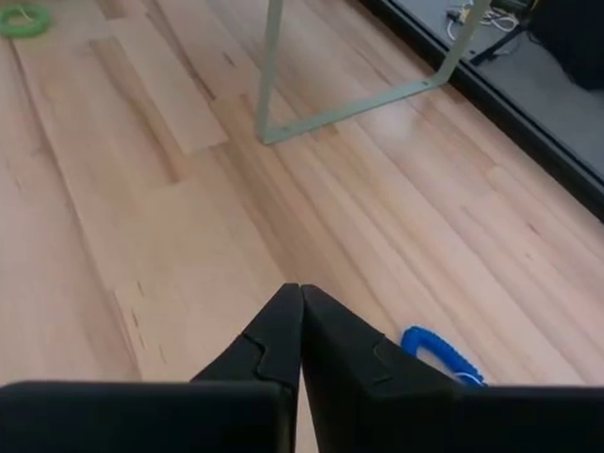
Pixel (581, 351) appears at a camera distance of 30.1 cm.
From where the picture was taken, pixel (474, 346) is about 28.8 cm away.
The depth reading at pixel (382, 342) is 7.2 cm.
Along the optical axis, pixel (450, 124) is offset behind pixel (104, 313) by 16.6 cm.
